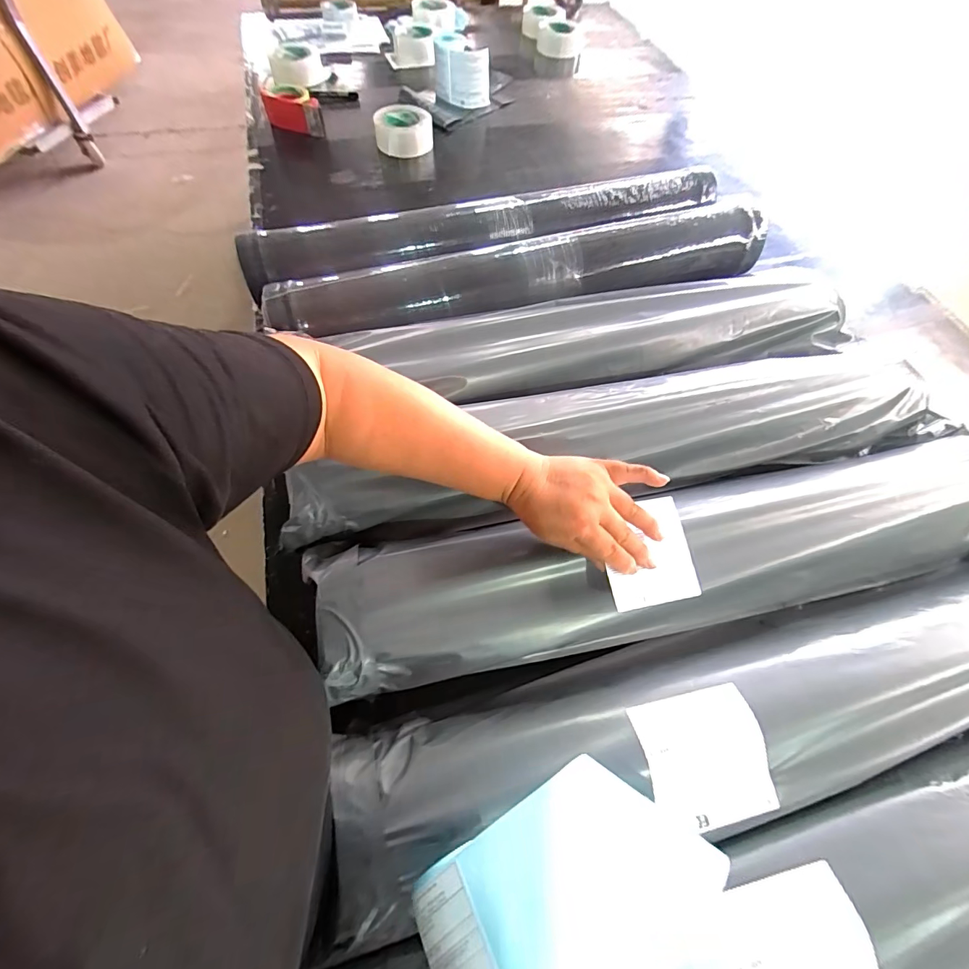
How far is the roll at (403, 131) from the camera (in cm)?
93.7
